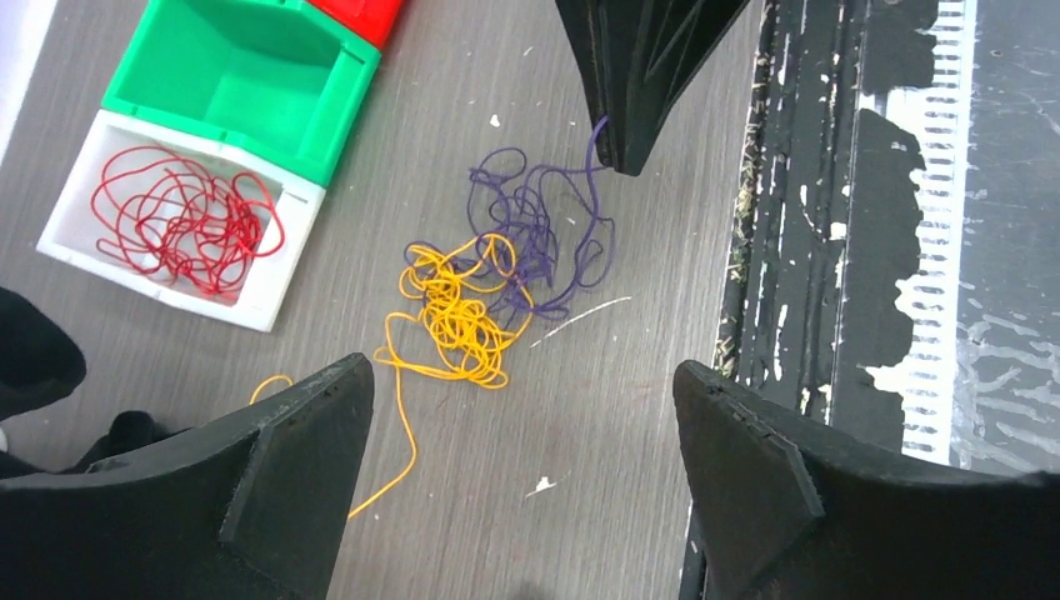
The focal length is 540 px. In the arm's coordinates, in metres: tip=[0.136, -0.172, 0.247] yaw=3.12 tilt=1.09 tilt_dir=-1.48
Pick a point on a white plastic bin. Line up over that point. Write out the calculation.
White plastic bin: pixel (71, 234)
Where the gripper would land: (599, 397)
Offset right in the picture ≈ -0.395 m
Offset up in the picture ≈ 0.125 m
Picture right, in the arm's axes = (cos(yaw), sin(yaw)) = (cos(3.12), sin(3.12)) = (-1.000, 0.022)
Picture up, in the arm's axes = (-sin(yaw), cos(yaw)) = (-0.022, -1.000)
Move = offset right · picture right + offset up · picture up = -0.395 · (-1.000, 0.022) + 0.125 · (-0.022, -1.000) = (0.392, -0.134) m
Goal = tip + move = (0.136, -0.172) + (0.392, -0.134) = (0.528, -0.306) m
Length of the move = √(0.392² + (-0.134)²) = 0.414 m
Already lined up (within 0.02 m)? 0.414 ≥ 0.02, so no
